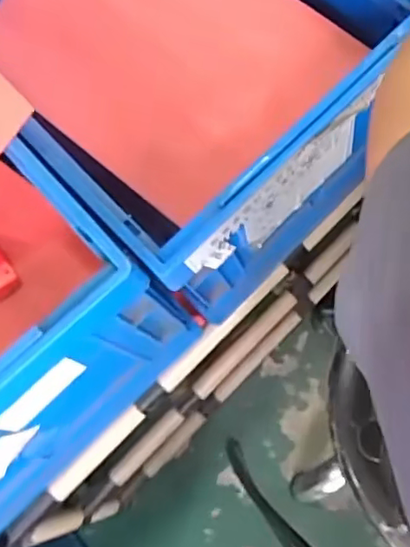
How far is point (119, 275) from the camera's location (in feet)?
1.449

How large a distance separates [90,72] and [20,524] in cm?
48.6

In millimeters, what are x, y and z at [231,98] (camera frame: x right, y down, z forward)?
(29, -192, 608)

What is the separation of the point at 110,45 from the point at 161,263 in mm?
334

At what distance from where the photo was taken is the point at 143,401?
2.283ft

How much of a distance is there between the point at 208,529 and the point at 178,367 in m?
0.447

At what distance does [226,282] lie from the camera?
2.075ft

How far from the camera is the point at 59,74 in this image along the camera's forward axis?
0.671m

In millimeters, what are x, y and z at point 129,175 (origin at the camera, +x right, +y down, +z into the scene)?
(-77, -109, 628)

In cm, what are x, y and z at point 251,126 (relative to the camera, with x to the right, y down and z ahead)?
(5.1, -15.9, 59.8)

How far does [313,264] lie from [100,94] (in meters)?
0.397

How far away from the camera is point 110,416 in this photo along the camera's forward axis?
2.236ft

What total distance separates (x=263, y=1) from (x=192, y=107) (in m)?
0.146

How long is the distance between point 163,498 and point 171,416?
0.753 feet

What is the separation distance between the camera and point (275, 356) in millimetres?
1061

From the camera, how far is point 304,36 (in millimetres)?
592

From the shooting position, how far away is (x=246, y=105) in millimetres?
600

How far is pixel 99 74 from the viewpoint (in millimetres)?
663
